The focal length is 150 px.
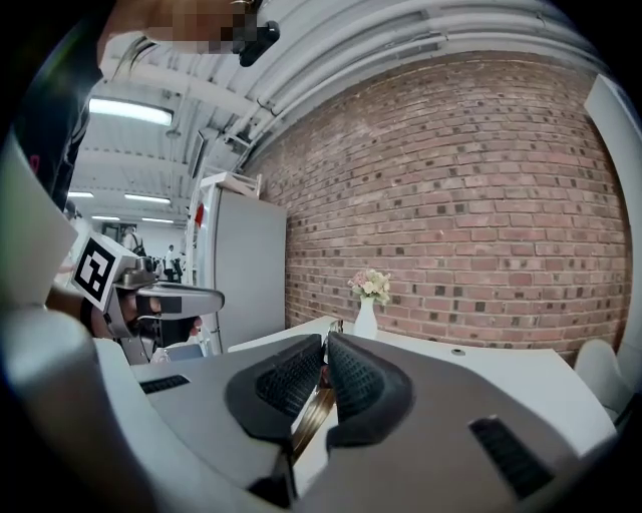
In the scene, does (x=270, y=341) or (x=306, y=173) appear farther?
(x=306, y=173)

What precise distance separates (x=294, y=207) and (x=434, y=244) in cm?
105.8

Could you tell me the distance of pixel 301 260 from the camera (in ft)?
3.826

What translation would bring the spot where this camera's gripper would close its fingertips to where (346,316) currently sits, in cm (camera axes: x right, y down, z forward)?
(15.4, 31.3, 78.3)

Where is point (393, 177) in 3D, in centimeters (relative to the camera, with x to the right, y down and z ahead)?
(38.4, -42.7, 72.4)

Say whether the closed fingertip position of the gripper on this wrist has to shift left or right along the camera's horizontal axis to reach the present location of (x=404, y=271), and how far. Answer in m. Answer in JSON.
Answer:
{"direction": "right", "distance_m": 0.406}

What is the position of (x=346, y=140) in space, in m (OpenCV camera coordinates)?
(0.170, -0.828, 0.922)

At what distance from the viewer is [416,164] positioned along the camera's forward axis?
25.26 inches

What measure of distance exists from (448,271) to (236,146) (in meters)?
2.696

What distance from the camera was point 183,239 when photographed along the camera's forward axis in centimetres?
289.0

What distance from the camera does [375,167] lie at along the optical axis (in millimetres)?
789

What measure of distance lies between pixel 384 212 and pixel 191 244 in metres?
1.491

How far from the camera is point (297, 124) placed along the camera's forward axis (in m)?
1.326

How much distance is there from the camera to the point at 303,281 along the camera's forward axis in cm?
114.5

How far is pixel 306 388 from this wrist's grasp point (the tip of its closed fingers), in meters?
0.042

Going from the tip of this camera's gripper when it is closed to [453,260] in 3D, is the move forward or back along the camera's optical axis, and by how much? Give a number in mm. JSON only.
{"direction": "forward", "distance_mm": 437}

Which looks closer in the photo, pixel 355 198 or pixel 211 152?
pixel 355 198

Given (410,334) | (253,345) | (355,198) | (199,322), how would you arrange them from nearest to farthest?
(199,322)
(253,345)
(410,334)
(355,198)

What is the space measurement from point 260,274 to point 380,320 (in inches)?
32.28

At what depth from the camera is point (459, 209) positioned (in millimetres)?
525

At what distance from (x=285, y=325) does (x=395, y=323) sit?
3.155 ft

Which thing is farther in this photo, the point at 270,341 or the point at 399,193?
the point at 399,193

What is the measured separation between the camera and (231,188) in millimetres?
837

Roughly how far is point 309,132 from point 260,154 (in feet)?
3.442

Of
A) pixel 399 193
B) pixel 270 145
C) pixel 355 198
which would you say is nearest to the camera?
pixel 399 193

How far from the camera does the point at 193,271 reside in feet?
3.543

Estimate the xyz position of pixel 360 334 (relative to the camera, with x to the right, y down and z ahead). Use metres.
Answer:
(0.169, 0.347, 0.623)
